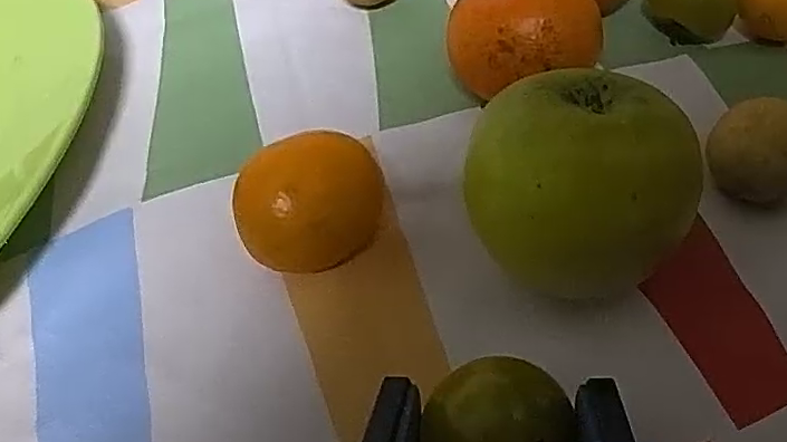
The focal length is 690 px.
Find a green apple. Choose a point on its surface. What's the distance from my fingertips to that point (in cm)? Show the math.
Where the fingertips would meet: pixel (495, 402), depth: about 13.1 cm
Green apple: pixel (582, 183), depth: about 12.4 cm
Forward = object depth - fingertip depth = 12.4 - 13.1 = -0.7 cm
Right of the fingertips: about 1.6 cm
Down from the fingertips: about -4.2 cm
Straight-line distance = sqrt(forward^2 + right^2 + down^2) = sqrt((-0.7)^2 + 1.6^2 + (-4.2)^2) = 4.5 cm
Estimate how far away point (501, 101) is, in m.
0.14
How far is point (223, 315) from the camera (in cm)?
15.1
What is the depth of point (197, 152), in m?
0.18
